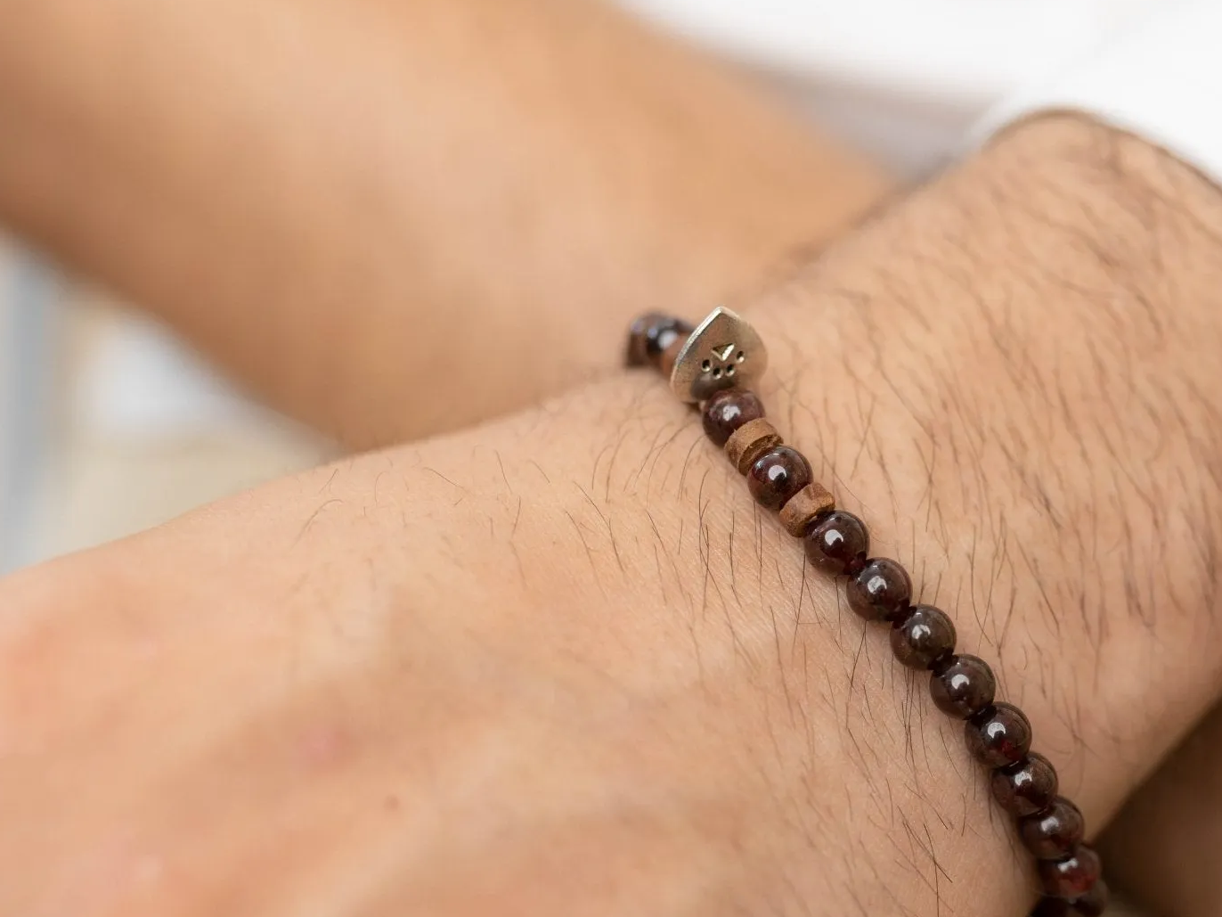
Work out how far the bracelet at (883, 599) is from the camera's viewpoint. A rough figure will do. Write numbers in words. Answer: Nineteen centimetres.
What does the bracelet at (883, 599) measure lengthwise? A rough figure will do. Write numbers in words. Answer: Six centimetres.
